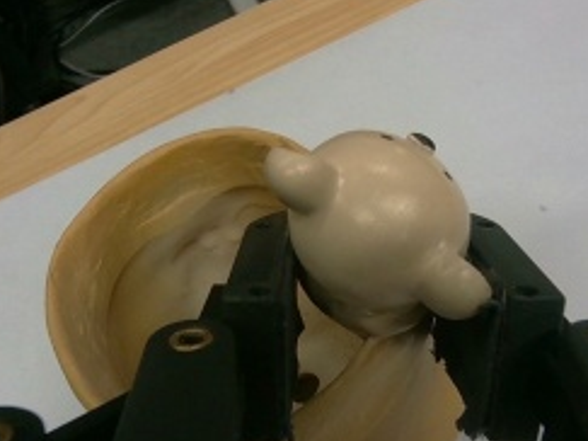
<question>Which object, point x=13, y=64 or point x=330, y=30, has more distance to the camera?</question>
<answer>point x=13, y=64</answer>
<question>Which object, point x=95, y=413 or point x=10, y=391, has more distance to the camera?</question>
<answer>point x=10, y=391</answer>
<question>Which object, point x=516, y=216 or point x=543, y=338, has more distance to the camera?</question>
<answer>point x=516, y=216</answer>
